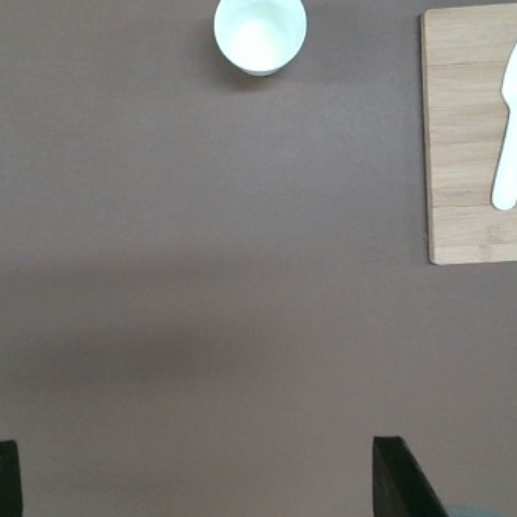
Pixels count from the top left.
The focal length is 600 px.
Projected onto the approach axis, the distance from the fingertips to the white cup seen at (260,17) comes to 39cm.
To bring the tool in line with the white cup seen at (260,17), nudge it right.
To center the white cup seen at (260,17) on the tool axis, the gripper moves 4cm right and 20cm up.
